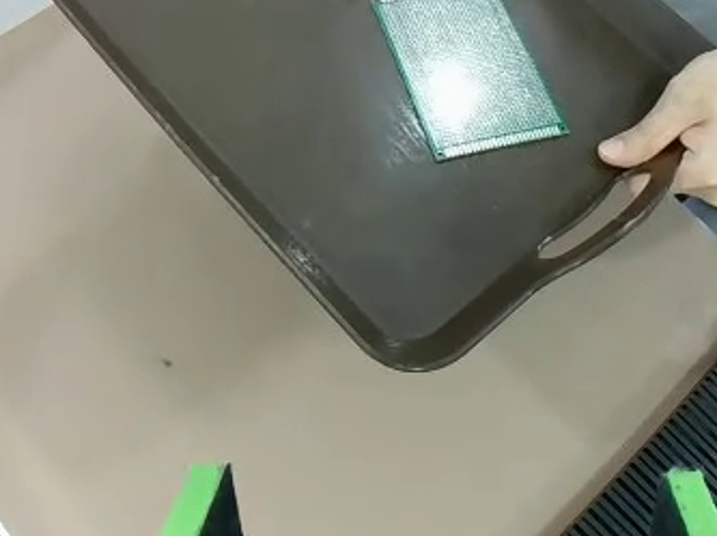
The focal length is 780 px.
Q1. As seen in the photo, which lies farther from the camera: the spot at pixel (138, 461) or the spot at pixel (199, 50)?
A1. Checking the spot at pixel (138, 461) against the spot at pixel (199, 50), the farther from the camera turns out to be the spot at pixel (138, 461).

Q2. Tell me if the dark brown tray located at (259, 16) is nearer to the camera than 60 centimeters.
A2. Yes

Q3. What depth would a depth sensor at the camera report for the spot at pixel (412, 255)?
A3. The spot at pixel (412, 255) lies at roughly 42.5 centimeters from the camera.

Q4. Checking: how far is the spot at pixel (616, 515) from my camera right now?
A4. The distance from the camera to the spot at pixel (616, 515) is 52.0 centimeters.

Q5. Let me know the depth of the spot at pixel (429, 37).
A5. The camera sees the spot at pixel (429, 37) at a depth of 48.4 centimeters.

